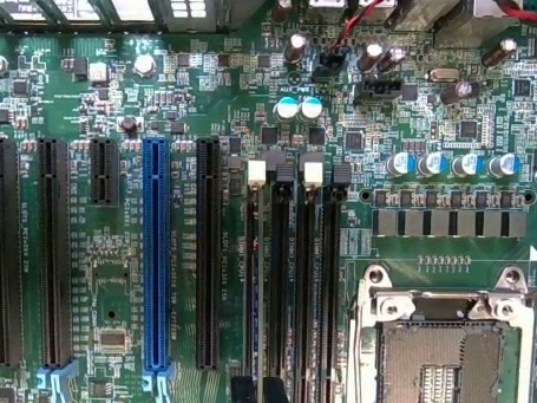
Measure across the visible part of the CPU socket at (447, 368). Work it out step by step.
Physical size ≈ 7.7 cm
Edges: (345, 367), (531, 370)
Size in pixels = √((531 − 345)² + (370 − 367)²) = 186 px
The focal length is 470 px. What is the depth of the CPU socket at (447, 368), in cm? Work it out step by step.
Depth = focal length × physical size ÷ size in pixels = 470 × 7.7 ÷ 186 = 19.5 cm
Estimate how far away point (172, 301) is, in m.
0.19
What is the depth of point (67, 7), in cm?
16.6
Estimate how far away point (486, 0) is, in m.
0.15
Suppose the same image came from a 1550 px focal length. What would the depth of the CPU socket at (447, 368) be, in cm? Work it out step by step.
Depth = focal length × physical size ÷ size in pixels = 1550 × 7.7 ÷ 186 = 64.2 cm
